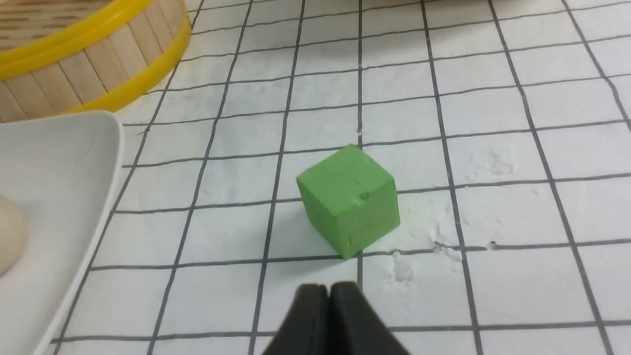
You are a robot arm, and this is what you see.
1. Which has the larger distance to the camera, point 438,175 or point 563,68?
I'd go with point 563,68.
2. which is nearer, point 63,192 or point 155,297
The nearer one is point 155,297.
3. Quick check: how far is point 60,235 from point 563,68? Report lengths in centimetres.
Straight line: 30.7 centimetres.
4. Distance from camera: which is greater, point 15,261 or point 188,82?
It would be point 188,82.
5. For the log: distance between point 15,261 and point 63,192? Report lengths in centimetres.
Around 5.3 centimetres, point to point.
